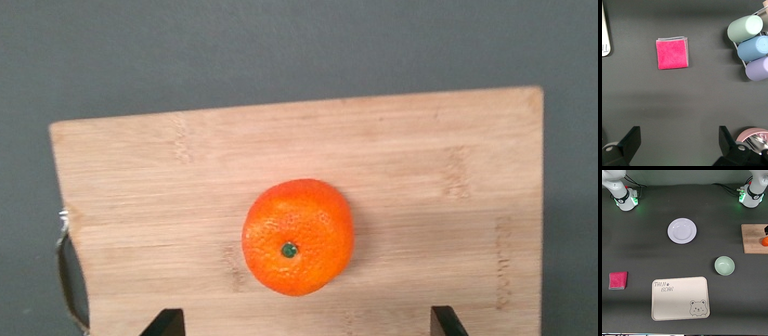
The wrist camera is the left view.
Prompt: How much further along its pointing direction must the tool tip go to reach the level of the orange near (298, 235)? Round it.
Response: Still 7 centimeters.

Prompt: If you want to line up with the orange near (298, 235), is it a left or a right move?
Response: Pretty sure it's left.

